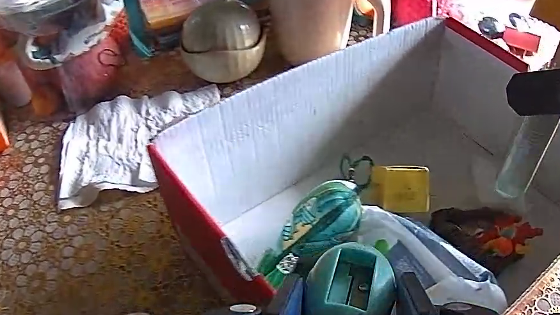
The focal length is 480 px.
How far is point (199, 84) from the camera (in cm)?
50.0
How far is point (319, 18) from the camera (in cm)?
47.9
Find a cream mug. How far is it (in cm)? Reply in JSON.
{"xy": [317, 1], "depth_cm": 46.2}
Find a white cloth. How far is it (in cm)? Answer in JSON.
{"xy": [125, 136], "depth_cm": 43.1}
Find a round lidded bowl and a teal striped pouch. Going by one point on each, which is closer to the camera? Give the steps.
Round lidded bowl: pixel (224, 40), depth ≈ 44.8 cm
Teal striped pouch: pixel (323, 219), depth ≈ 29.5 cm
Compare the depths: 29.5 < 44.8
Closer: teal striped pouch
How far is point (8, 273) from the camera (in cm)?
31.8
